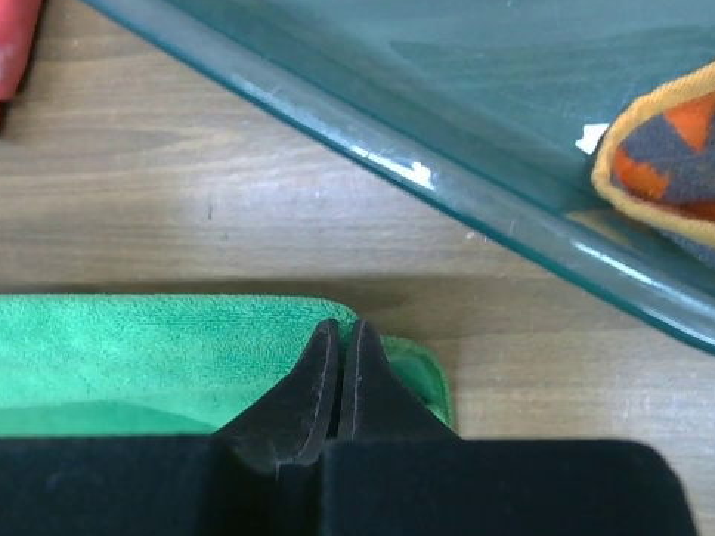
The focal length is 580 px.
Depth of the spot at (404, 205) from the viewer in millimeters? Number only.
242
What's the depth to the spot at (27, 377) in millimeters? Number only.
243
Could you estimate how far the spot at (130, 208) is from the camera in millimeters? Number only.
283
